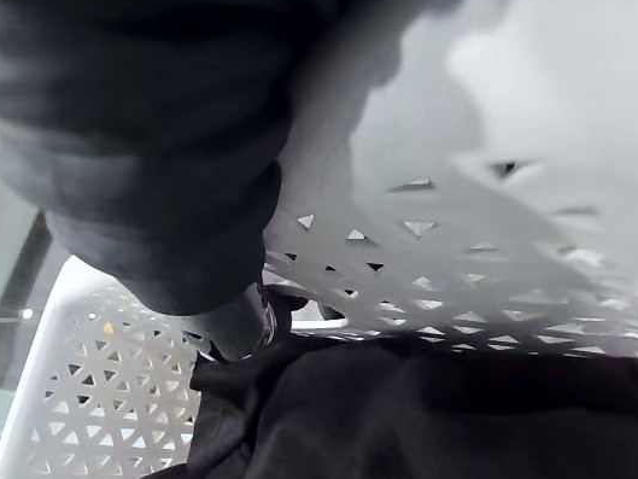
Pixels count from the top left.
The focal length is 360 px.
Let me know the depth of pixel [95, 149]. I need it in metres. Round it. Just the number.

0.05

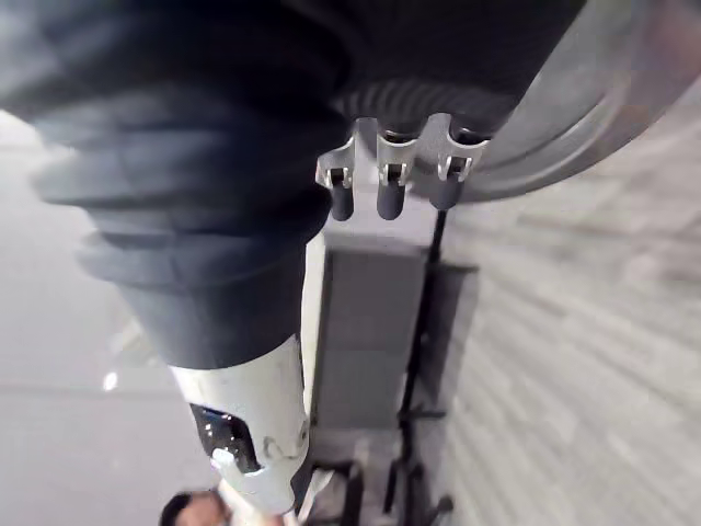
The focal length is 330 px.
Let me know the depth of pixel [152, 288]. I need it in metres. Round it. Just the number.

0.07

